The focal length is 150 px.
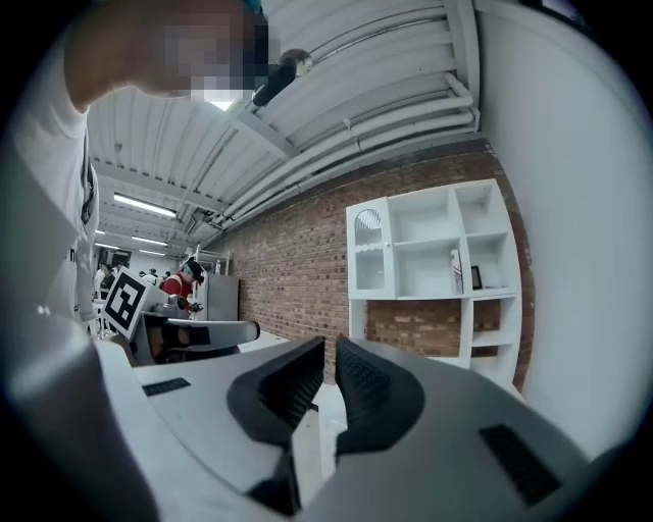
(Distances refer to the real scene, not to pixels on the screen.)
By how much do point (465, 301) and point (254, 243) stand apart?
8.330 ft

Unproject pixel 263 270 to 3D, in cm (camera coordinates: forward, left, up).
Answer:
(200.3, 89.9, -12.4)

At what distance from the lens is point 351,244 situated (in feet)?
3.294

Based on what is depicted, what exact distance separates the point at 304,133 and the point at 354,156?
2.063ft

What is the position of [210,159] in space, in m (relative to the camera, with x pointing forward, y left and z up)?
(1.483, 1.542, 1.327)

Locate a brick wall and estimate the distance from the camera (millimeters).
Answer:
[296, 285], 1635 millimeters

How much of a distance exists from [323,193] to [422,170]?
1016mm

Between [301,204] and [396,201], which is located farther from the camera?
[301,204]

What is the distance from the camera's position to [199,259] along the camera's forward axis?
2181 mm

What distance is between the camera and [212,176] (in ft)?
5.911

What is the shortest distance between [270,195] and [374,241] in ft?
5.031

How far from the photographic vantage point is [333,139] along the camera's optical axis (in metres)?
1.070

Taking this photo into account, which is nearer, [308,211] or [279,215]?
[308,211]

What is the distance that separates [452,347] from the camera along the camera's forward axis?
0.808 metres

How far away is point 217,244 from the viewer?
10.621ft

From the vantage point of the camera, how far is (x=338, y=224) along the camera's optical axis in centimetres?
145.9

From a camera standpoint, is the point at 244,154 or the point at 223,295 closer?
the point at 244,154

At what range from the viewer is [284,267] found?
70.32 inches
